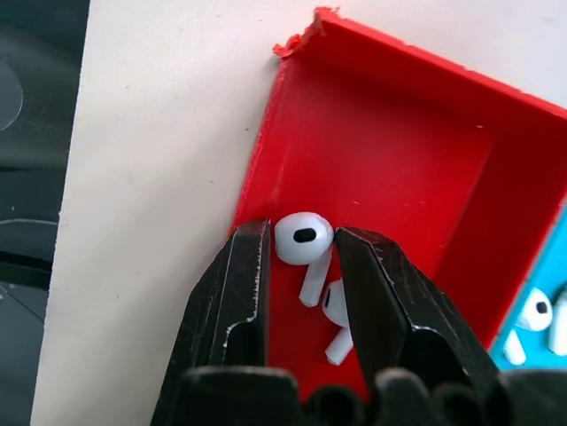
State how much farther from the camera point (536, 257) is than point (266, 363). (Unit: m) Roughly is fine. Answer in JSON. Answer: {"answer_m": 0.02}
What's the 3D distance point (426, 23) to point (256, 76) (m)? Roughly is fine. Answer in JSON. Answer: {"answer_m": 0.05}
how far between point (518, 237) and point (266, 363)
(Unit: m) Roughly is fine. Answer in JSON. Answer: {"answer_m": 0.07}
i need the depth for point (256, 76)
(Unit: m) Roughly is fine. Answer in JSON. Answer: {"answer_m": 0.10}
Estimate how far point (536, 257) lies from point (218, 94) in the physical scene. (Unit: m) Roughly is fine. Answer in JSON. Answer: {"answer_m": 0.09}
Tell me if point (218, 94) is beyond 0.05 metres from the camera. Answer in JSON. Answer: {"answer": true}
Need depth of point (518, 237) from the camera. (Unit: m) Roughly is fine. Answer in JSON. Answer: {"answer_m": 0.09}
